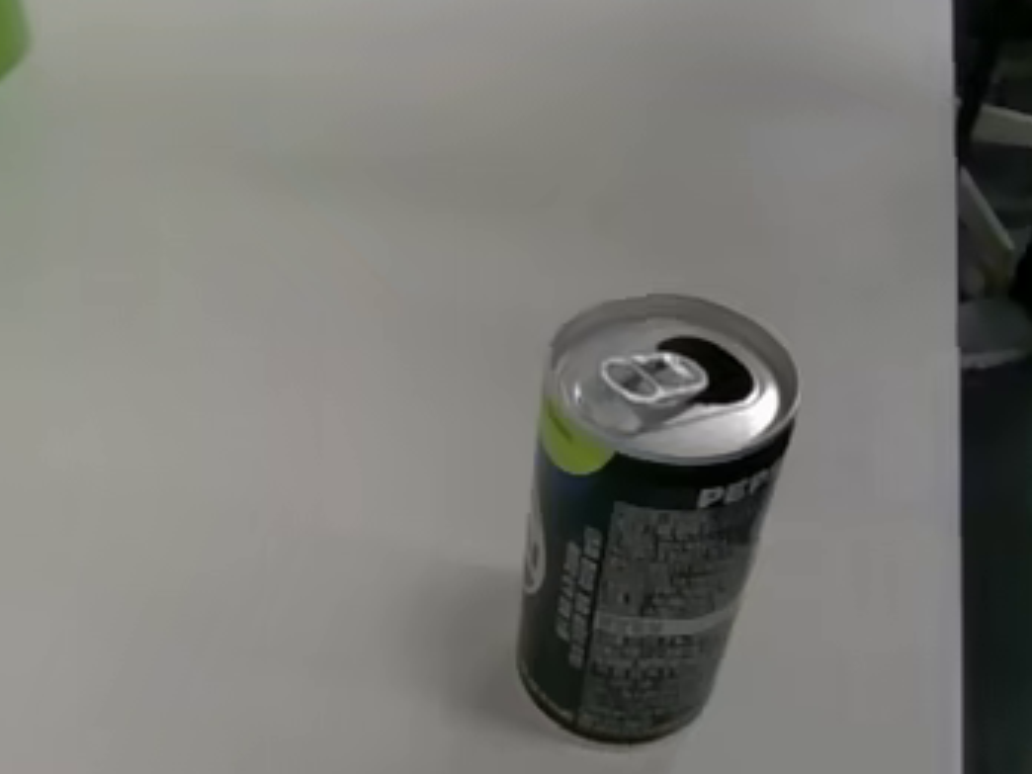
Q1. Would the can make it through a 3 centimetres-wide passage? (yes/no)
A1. no

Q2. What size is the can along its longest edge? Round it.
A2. It's about 11 centimetres long.

